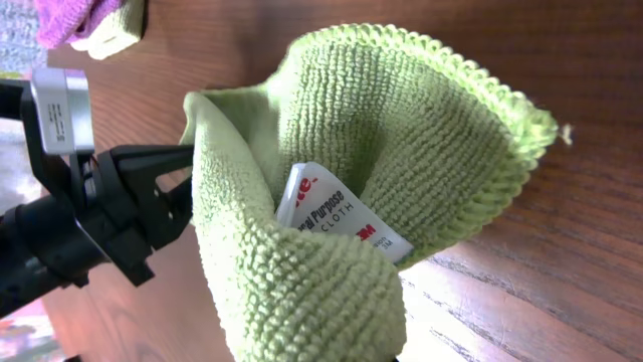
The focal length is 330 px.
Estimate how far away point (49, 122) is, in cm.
17.1
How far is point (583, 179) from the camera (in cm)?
12.4
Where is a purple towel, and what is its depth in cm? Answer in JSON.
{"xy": [70, 16], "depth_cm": 35.3}
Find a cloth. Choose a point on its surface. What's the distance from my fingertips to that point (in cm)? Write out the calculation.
Where the fingertips would meet: pixel (317, 299), depth ≈ 9.5 cm
Cloth: pixel (115, 35), depth ≈ 37.8 cm
Ahead = object depth − fingertip depth = 37.8 − 9.5 = 28.3 cm
Right of the fingertips ≈ -23.8 cm
Down from the fingertips ≈ -20.3 cm
Total distance = √(ahead² + right² + down²) = √(28.3² + (-23.8)² + (-20.3)²) = 42.2 cm
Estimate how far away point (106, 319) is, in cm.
47.6
